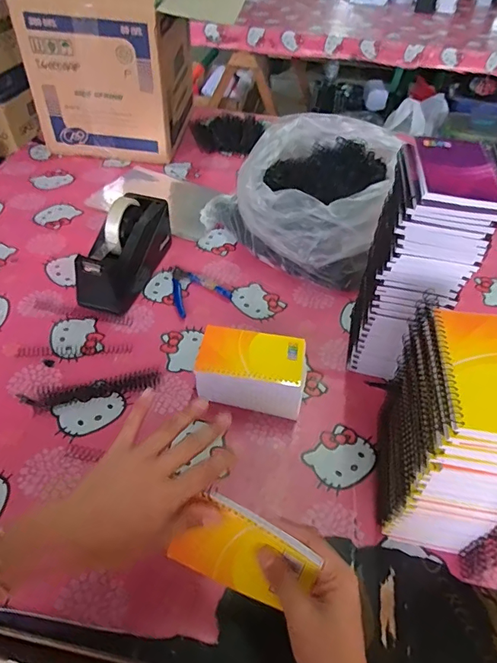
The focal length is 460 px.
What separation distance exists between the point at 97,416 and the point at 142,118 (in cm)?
70.8

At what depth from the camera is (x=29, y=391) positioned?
0.60m

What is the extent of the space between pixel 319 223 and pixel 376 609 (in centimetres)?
52.4

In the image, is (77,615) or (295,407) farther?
(295,407)

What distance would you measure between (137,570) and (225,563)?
0.10 m

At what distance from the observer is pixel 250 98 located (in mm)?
2477

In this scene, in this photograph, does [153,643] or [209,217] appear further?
[209,217]

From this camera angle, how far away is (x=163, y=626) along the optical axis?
42.8cm

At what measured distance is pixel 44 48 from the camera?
2.990ft

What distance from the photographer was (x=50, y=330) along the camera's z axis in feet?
2.21

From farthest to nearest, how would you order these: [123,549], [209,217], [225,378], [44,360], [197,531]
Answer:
[209,217] → [44,360] → [225,378] → [197,531] → [123,549]

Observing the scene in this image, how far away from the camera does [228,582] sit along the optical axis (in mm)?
404

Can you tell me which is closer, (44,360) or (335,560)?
(335,560)

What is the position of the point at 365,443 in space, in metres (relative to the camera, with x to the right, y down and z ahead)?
(0.146, 0.139, 0.571)

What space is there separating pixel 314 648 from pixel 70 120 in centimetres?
106.9

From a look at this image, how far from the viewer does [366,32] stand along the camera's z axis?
2.11m

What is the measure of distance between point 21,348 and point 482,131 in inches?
97.80

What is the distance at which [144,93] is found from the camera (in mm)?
953

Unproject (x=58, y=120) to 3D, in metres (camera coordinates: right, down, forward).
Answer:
(-0.422, -0.469, 1.019)

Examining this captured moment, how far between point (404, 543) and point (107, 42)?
99.8 centimetres

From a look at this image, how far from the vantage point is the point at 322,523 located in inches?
19.67

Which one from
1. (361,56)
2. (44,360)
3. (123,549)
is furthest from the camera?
(361,56)

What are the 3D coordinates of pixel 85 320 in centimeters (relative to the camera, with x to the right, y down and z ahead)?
(-24.6, -1.7, 69.3)
